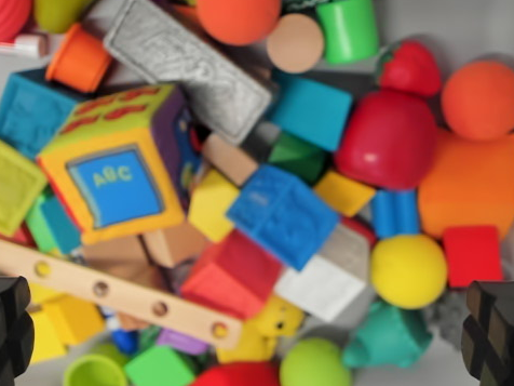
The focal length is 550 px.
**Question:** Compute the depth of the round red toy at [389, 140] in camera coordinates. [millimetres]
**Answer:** It's about 397 mm away.

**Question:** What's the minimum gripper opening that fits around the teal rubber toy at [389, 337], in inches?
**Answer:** Probably around 2.6 in.

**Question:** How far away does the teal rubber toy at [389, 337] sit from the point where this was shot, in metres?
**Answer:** 0.455 m or so.

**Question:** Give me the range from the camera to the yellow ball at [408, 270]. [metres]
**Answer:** I'd say 0.436 m.

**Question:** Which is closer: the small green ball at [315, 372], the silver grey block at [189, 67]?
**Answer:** The silver grey block is in front.

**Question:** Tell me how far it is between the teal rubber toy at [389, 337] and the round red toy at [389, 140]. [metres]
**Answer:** Roughly 0.173 m.

